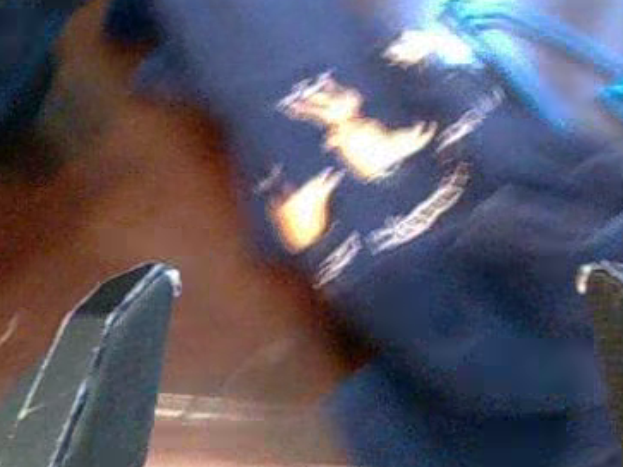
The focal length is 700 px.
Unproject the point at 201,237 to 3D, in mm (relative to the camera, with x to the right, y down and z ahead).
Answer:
(-48, 2, 308)

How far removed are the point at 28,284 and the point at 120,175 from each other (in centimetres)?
7.5

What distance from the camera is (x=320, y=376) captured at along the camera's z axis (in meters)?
0.26

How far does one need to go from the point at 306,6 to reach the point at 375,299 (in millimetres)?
202

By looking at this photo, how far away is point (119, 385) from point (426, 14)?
46.7 centimetres

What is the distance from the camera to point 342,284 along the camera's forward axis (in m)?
0.26

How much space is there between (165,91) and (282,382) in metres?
0.20

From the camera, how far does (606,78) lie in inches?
17.58

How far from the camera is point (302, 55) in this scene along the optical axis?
347 millimetres

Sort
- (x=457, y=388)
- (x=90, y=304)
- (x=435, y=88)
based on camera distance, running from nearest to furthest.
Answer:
(x=90, y=304)
(x=457, y=388)
(x=435, y=88)

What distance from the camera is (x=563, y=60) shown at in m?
0.46

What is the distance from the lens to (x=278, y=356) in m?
0.27

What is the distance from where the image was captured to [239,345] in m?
0.27

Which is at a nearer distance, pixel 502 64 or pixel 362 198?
pixel 362 198

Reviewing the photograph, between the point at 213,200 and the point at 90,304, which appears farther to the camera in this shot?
the point at 213,200

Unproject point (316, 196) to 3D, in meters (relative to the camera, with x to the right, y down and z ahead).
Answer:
(0.002, -0.015, 0.289)

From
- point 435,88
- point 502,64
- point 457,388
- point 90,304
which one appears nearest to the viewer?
point 90,304

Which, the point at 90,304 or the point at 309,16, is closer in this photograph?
the point at 90,304

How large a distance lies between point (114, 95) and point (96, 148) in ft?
0.16

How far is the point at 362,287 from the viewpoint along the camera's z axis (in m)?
0.25

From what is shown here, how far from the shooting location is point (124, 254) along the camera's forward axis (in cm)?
29.5

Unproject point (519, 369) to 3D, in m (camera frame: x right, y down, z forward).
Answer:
(0.066, 0.043, 0.222)

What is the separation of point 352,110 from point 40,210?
0.15 metres
